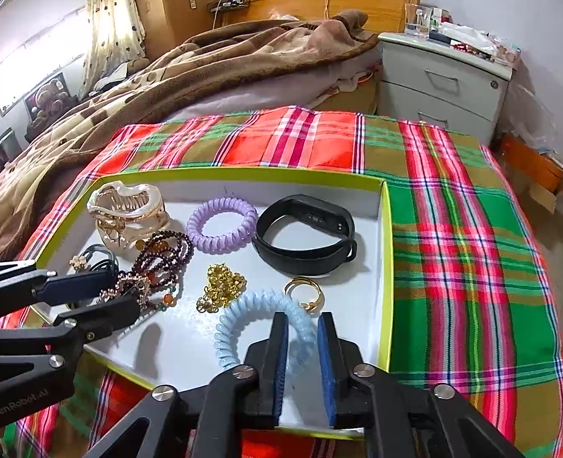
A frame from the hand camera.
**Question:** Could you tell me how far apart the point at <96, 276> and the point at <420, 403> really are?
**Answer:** 184 mm.

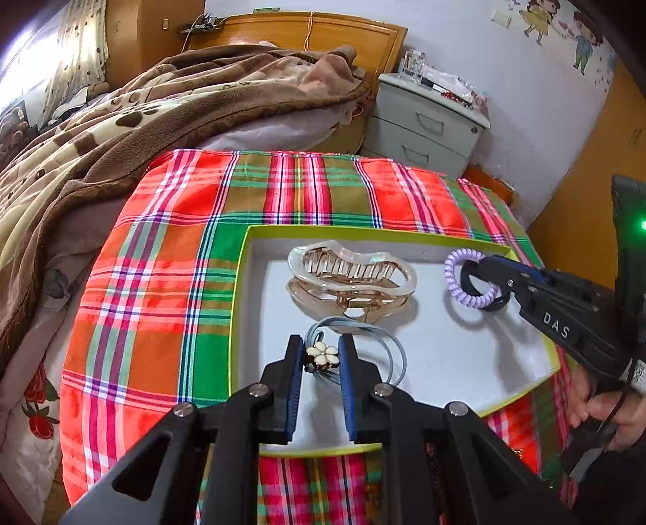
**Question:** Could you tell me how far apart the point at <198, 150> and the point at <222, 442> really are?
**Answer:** 327 mm.

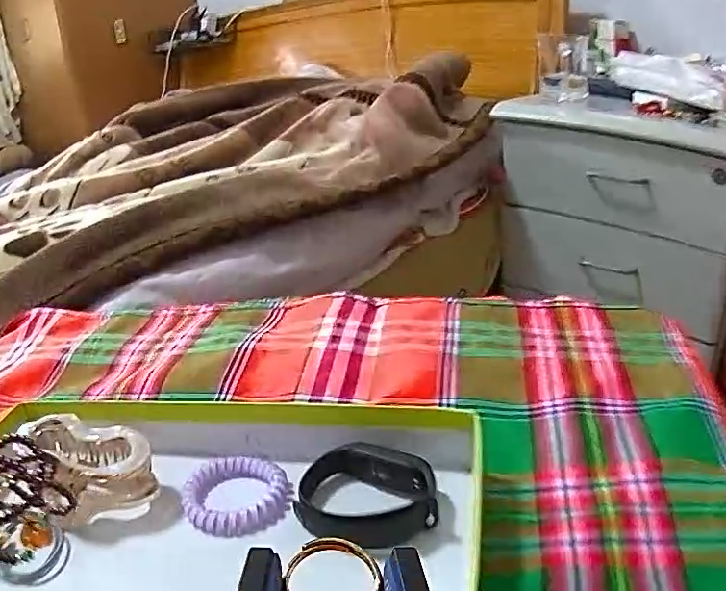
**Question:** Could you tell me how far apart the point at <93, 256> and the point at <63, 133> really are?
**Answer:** 1728 mm.

